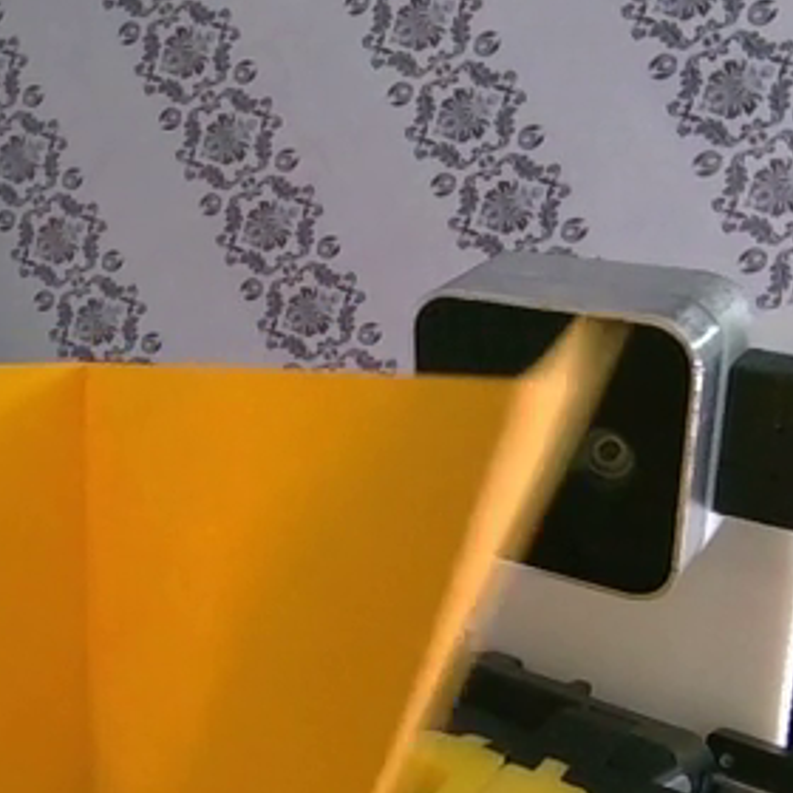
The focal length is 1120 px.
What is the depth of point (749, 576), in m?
0.155
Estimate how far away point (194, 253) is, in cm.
68.6
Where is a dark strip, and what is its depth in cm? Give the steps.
Location: (194, 63)
Edge pixels: (170, 132), (259, 89)
Size in pixels = √((259 - 170)² + (132 - 89)²) = 99 px
True size ≈ 6.0 cm
Depth = focal length × true size / size in pixels = 1120 × 6.0 / 99 = 67.9 cm
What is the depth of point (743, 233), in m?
0.596
